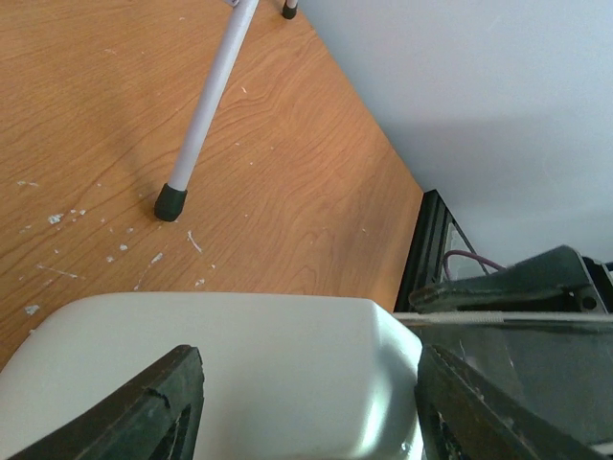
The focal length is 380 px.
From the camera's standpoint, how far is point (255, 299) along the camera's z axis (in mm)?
121

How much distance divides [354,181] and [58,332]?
40.3 cm

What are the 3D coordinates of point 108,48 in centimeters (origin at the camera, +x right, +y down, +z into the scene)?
(-15.6, -14.6, 29.6)

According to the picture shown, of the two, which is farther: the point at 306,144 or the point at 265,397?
the point at 306,144

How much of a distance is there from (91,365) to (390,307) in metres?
0.39

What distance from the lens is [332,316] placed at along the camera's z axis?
10.1 cm

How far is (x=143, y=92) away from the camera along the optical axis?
307 millimetres

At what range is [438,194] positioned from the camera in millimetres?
712

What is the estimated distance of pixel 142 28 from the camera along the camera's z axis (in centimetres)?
32.9

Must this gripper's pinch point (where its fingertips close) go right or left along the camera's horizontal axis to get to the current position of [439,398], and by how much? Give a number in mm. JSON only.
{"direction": "right", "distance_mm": 27}

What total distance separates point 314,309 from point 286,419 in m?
0.03

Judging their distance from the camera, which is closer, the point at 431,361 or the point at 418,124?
the point at 431,361

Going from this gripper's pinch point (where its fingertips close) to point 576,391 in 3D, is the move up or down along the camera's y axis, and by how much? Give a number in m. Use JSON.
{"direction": "down", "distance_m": 0.018}

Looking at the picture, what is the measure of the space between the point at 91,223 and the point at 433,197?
594 mm

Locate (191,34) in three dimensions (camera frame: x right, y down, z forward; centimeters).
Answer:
(-11.2, -19.7, 37.1)

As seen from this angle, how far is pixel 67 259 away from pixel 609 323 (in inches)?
10.66

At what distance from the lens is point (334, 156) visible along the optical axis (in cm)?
49.5

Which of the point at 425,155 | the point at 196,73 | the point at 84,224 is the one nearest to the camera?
the point at 84,224

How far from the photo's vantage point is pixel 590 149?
1.894ft

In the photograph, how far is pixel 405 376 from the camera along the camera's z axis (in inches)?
3.63

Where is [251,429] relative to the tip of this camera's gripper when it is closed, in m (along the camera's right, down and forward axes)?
(-0.014, 0.014, -0.004)

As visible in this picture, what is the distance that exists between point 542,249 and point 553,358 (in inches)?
27.08

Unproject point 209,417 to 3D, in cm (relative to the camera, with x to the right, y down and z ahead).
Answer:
(-2.5, 5.0, 9.9)

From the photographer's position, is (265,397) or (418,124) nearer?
(265,397)

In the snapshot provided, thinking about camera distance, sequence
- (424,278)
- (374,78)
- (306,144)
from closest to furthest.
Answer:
(306,144), (424,278), (374,78)

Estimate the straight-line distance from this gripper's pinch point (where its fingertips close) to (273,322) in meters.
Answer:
0.02

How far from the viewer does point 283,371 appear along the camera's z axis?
97 millimetres
